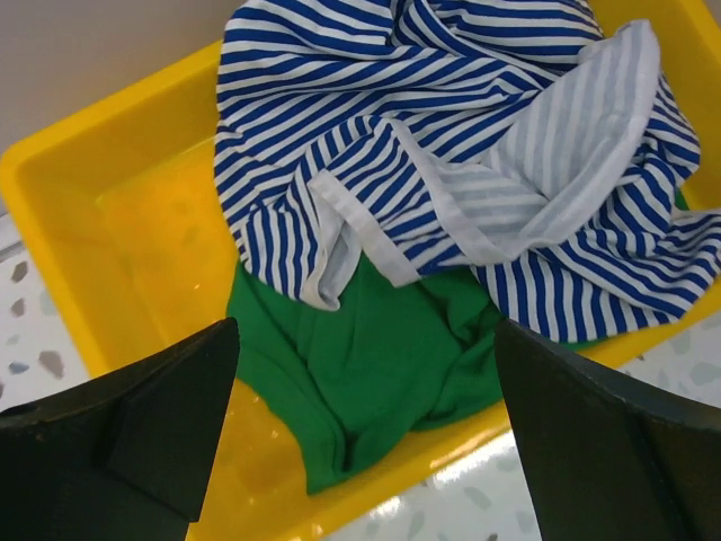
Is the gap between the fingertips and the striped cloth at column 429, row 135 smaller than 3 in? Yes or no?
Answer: no
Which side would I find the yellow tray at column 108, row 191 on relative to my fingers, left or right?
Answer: Should be left.
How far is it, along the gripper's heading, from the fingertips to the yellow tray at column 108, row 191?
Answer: About 0.130 m, forward only.
